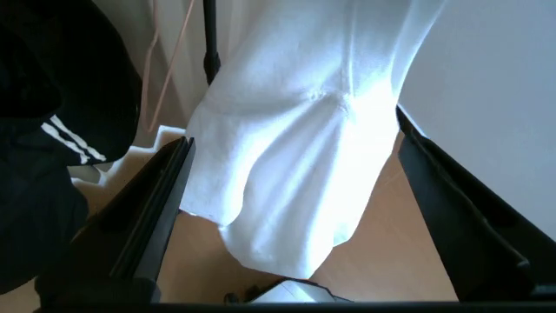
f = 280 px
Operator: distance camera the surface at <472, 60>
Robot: 106.4cm
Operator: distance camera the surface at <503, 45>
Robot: 96.3cm
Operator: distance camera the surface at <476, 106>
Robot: 113.7cm
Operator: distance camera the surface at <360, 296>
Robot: 119.9cm
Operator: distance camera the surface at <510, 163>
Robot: 113.8cm
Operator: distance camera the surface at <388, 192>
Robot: 140.4cm
